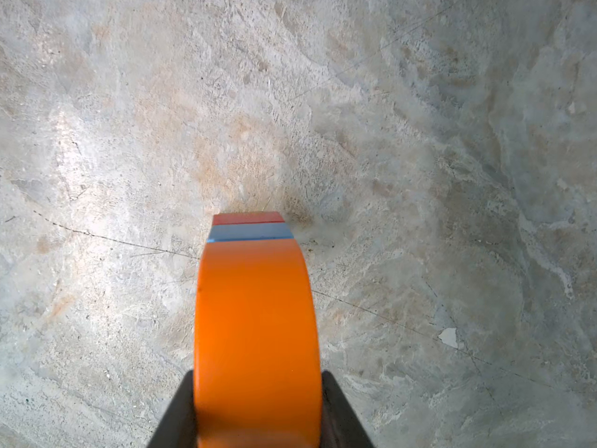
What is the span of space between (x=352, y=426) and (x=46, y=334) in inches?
9.42

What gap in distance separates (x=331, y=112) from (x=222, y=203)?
9.7 centimetres

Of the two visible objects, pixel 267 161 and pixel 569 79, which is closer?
pixel 267 161

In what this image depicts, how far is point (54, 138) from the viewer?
0.18 metres

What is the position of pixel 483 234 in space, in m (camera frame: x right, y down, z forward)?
(0.144, 0.007, 0.278)

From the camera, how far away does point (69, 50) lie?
0.18m

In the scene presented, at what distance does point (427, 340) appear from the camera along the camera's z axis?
0.29m

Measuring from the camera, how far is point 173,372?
9.49 inches

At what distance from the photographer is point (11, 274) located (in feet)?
0.64

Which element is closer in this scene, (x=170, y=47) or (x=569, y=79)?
(x=170, y=47)

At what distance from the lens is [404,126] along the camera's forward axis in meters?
0.24

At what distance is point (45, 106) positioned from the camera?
180 millimetres

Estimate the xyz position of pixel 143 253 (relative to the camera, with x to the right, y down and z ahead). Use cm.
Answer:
(-11.2, 2.0, 21.6)

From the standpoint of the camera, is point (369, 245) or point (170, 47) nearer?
point (170, 47)

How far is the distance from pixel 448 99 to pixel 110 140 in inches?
9.43

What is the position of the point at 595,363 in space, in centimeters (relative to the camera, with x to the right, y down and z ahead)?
(26.5, 11.7, 33.6)

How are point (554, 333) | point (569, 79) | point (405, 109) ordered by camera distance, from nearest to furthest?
point (405, 109) → point (569, 79) → point (554, 333)

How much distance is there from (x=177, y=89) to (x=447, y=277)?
0.25 m

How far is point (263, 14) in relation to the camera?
20.1 centimetres

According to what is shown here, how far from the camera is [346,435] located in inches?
2.93

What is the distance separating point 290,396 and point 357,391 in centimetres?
22.9

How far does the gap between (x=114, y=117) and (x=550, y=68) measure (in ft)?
1.03

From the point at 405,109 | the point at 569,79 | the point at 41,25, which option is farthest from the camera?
the point at 569,79
